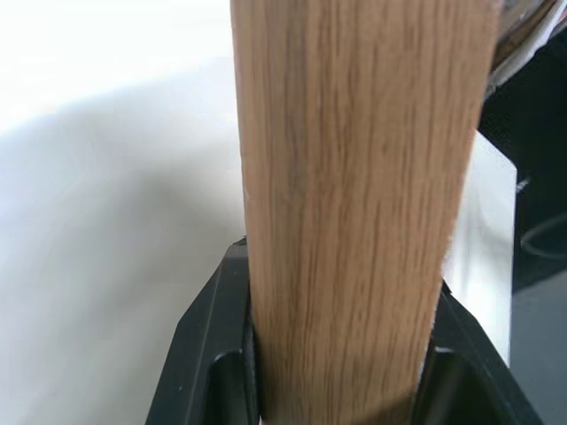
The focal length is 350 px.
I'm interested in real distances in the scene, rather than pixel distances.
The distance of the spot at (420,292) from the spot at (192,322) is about 4.0 cm.
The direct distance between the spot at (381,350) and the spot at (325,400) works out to 1.4 cm.
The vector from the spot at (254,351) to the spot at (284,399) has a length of 1.0 cm.
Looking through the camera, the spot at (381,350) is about 5.7 cm away.
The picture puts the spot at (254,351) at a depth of 6.3 cm.
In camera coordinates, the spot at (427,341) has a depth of 5.9 cm.
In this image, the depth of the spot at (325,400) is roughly 6.0 cm.
